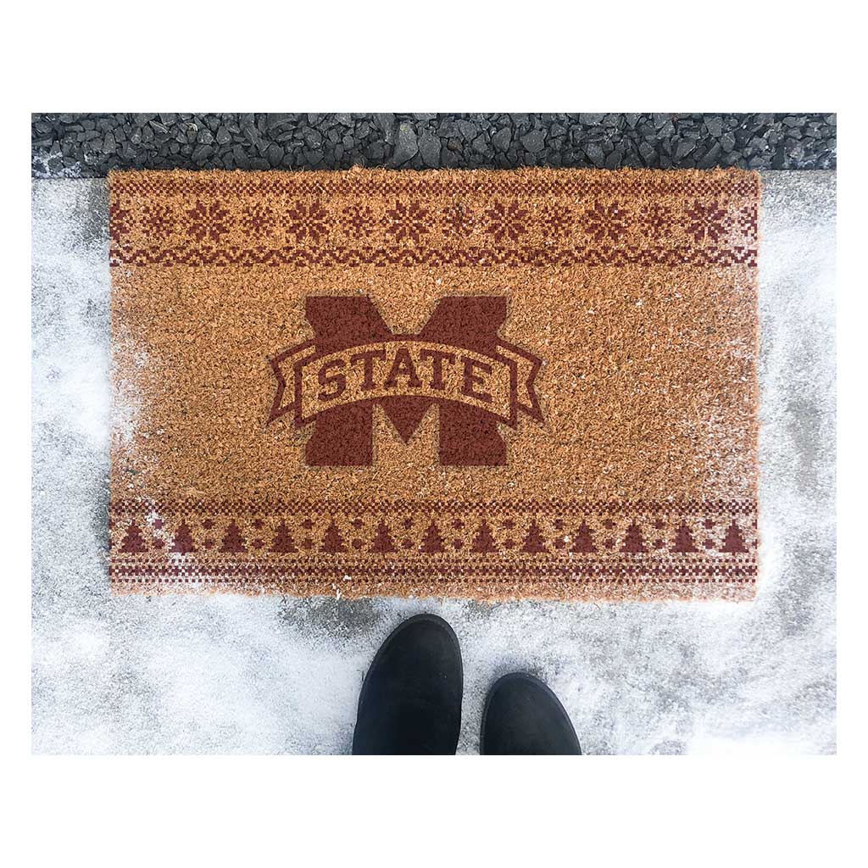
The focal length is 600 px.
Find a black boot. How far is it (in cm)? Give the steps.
Location: (411, 691)
Opposite edges: (391, 752), (437, 618)
Apparent size = sqrt((437 - 391)**2 + (752 - 618)**2) = 142 px
Physical size ~ 14.8 cm
Depth = focal length * physical size / apparent size = 600 * 14.8 / 142 = 62.5 cm
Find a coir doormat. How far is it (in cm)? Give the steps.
Location: (435, 382)
Opposite edges: (118, 382), (756, 386)
Apparent size = sqrt((756 - 118)**2 + (386 - 382)**2) = 638 px
Physical size ~ 67.5 cm
Depth = focal length * physical size / apparent size = 600 * 67.5 / 638 = 63.5 cm
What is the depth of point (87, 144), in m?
0.639
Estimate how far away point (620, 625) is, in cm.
63.5
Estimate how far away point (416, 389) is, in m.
0.631
